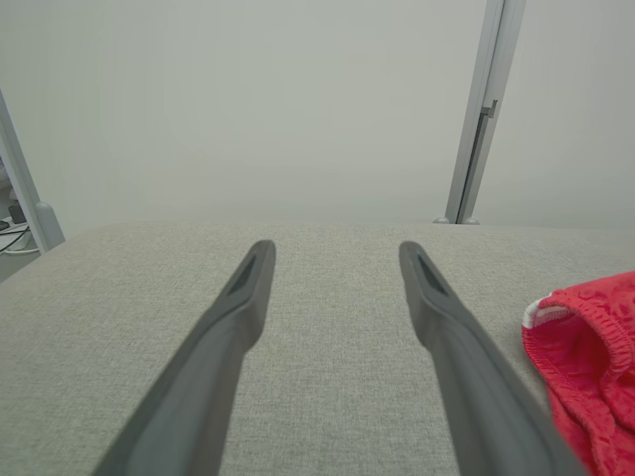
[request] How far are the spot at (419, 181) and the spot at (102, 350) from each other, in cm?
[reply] 61.8 cm
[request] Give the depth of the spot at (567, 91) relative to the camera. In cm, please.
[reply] The camera is 57.1 cm from the spot at (567, 91).
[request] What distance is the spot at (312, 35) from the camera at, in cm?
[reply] Estimated at 57.9 cm.
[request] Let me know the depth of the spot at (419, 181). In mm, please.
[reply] The depth is 692 mm.
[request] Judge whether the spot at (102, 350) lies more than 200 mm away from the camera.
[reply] yes
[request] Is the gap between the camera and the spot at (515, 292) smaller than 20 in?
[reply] yes
